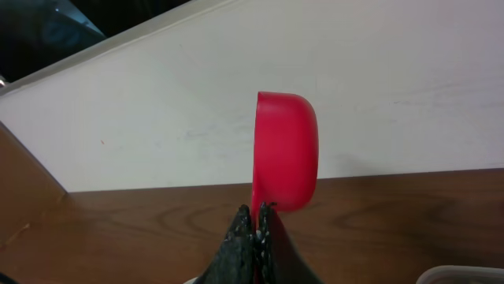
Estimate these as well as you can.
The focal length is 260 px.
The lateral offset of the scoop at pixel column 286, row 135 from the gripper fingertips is 0.6 in to the right.
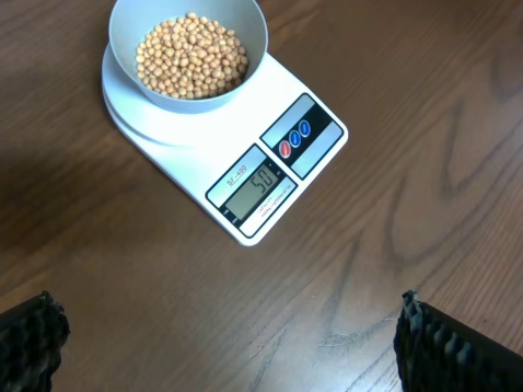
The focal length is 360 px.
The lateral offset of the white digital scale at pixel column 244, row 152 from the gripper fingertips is 0.4 in to the right.
